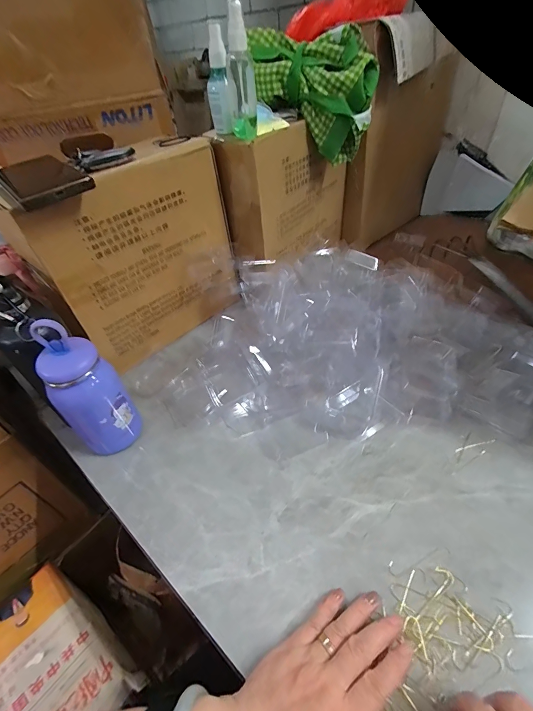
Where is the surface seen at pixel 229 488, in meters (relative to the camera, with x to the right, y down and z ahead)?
(-0.044, 0.158, 0.399)

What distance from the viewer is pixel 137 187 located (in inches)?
17.23

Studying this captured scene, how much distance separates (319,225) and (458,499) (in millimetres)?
533

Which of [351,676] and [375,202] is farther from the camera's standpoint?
[375,202]

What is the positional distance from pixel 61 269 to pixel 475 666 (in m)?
0.577

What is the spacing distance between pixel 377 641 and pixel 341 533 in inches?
3.68

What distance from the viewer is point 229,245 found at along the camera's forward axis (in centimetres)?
58.6

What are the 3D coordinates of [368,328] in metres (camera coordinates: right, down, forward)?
(0.151, -0.040, 0.499)

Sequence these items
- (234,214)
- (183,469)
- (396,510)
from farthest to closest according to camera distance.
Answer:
(234,214) > (183,469) > (396,510)

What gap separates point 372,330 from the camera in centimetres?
49.8

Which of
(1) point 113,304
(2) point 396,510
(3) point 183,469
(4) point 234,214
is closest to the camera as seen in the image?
(2) point 396,510

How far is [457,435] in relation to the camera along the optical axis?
418 mm

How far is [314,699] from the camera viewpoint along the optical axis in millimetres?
238

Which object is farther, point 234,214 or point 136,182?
point 234,214

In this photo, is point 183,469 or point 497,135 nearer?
point 183,469

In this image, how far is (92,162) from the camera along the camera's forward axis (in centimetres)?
42.9

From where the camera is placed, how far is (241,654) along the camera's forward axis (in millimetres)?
287

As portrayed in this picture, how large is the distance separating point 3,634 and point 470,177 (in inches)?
51.91

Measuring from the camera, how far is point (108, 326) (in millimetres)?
501

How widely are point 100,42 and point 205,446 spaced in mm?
625

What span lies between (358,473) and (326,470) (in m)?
0.037

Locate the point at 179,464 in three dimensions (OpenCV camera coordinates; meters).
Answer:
(-0.112, 0.139, 0.429)

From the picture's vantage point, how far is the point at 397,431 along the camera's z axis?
0.428m
